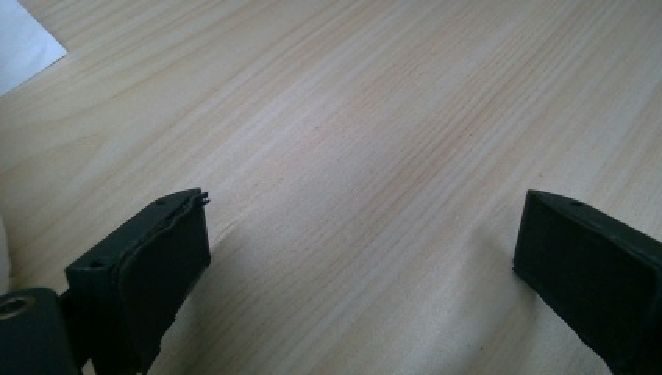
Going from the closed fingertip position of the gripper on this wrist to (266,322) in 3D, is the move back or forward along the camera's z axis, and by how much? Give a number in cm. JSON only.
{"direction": "back", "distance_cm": 2.1}

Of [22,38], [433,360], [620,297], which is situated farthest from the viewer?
[22,38]

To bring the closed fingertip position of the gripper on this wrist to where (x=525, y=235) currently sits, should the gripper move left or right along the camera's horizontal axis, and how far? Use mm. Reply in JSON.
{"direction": "right", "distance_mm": 38}

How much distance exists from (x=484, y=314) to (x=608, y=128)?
85 mm

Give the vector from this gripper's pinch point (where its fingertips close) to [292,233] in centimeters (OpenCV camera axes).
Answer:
(-2.2, 0.8, -1.0)

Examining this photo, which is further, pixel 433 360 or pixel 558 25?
pixel 558 25

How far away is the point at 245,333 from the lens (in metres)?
0.09

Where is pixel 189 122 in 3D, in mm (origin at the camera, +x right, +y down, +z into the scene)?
(-50, -23, 121)

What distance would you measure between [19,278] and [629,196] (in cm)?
18.8

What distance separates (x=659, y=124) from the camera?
121 millimetres

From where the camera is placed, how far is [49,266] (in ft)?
0.32

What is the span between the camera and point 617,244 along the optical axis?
0.06m

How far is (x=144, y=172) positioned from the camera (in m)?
0.11

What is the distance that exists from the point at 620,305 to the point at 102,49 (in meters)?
0.18

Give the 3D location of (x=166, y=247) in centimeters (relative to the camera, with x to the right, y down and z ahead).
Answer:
(-3.4, 1.3, 7.0)

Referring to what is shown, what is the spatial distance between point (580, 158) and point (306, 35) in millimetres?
113

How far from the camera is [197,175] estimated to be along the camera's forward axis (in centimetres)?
11.2

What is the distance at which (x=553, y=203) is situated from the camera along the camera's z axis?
0.08 metres

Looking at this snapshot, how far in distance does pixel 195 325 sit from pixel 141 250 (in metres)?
0.04

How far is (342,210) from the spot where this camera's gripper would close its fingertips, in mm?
9

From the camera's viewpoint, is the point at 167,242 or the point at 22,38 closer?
the point at 167,242

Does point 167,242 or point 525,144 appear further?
point 525,144

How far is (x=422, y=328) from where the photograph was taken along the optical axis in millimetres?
90

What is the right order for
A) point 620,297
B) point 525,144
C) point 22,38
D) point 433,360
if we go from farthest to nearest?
1. point 22,38
2. point 525,144
3. point 433,360
4. point 620,297

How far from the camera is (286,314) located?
0.09 m

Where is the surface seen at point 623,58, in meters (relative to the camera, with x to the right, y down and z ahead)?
(0.119, -0.052, 0.136)

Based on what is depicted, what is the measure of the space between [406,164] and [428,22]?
73mm
